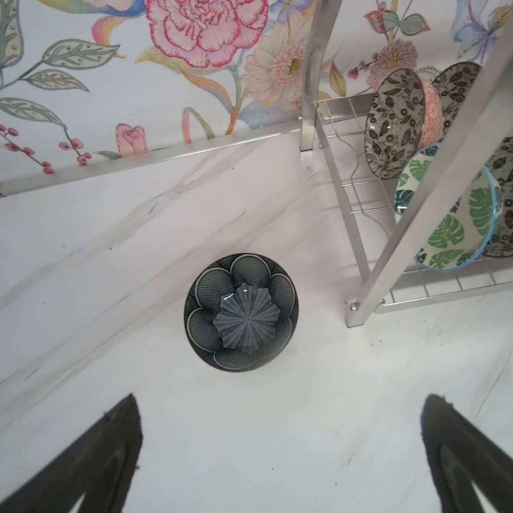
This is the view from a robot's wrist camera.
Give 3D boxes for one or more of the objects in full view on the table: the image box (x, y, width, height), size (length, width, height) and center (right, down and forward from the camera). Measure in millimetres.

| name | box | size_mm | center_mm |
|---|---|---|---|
| black patterned bowl | [184, 254, 114, 117] | [112, 109, 61] | [-13, 57, 316] |

